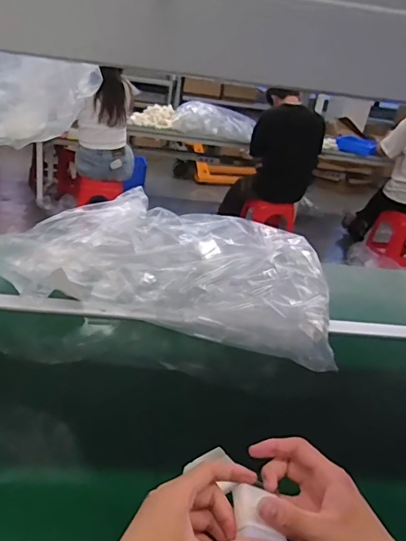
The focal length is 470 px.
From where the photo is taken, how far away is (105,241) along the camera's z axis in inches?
29.44

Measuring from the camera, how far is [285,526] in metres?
0.361

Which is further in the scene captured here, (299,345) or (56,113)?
(299,345)

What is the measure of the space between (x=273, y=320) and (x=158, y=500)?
0.397 meters

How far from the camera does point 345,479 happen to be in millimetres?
391

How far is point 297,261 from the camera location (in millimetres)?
815

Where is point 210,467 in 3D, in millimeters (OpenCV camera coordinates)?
(6, 163, 379)

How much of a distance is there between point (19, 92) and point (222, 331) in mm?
442

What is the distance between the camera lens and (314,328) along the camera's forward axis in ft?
2.291

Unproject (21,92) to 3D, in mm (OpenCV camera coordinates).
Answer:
(-242, -236, 609)

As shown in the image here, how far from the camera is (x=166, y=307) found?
715mm

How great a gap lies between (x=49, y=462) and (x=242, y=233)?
0.582 meters

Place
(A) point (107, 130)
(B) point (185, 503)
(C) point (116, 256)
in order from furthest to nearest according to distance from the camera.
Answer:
1. (A) point (107, 130)
2. (C) point (116, 256)
3. (B) point (185, 503)

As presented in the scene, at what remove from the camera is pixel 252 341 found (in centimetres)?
70.6

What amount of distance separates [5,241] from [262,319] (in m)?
0.406

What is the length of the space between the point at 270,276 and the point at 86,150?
2.184 meters

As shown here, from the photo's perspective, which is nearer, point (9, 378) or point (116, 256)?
point (116, 256)

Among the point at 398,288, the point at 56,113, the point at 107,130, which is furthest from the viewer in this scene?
the point at 107,130

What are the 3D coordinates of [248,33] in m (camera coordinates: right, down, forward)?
(0.021, -0.114, 0.234)

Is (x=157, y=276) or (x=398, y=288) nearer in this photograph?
(x=157, y=276)

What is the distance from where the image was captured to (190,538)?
12.78 inches

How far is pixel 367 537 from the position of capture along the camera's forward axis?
359mm

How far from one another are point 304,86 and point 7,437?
865mm
